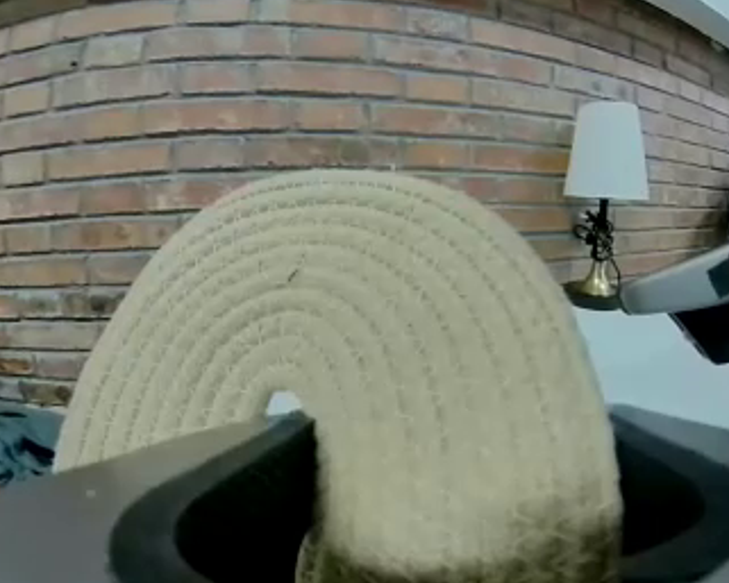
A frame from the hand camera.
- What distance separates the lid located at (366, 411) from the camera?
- 10.8 centimeters
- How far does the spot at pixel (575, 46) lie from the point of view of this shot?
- 50.4 centimeters
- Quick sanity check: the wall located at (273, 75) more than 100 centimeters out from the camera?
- no
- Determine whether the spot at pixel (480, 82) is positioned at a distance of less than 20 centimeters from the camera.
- no
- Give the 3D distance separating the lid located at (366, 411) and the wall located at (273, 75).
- 55.2 centimeters
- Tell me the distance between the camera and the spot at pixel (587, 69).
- 52.3 centimeters
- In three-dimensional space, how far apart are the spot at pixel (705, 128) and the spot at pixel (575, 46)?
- 52.6 centimeters
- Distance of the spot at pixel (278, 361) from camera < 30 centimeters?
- yes
